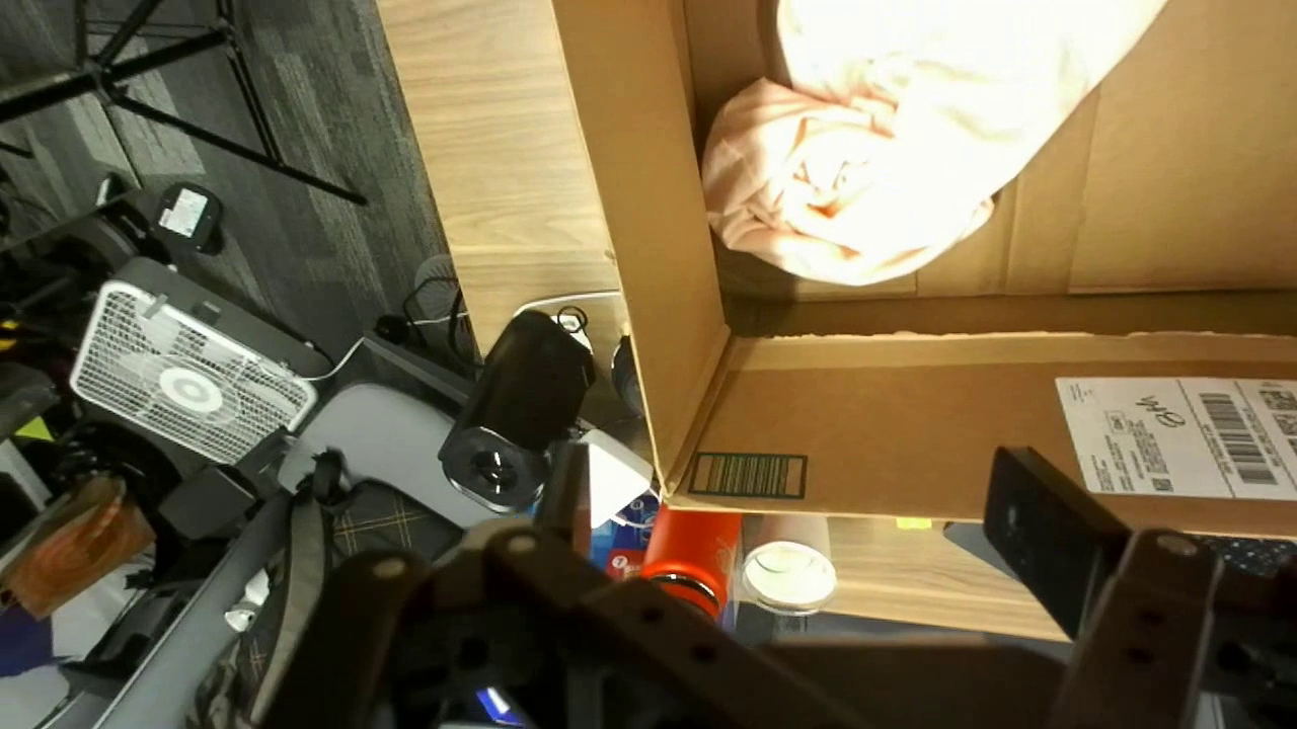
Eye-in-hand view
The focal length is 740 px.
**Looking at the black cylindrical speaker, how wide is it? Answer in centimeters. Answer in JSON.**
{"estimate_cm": 9.4}

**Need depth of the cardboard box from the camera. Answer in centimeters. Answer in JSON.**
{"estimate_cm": 56.5}

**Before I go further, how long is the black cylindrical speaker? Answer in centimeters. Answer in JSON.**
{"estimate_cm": 18.7}

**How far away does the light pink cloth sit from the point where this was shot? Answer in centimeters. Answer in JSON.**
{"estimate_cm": 50.2}

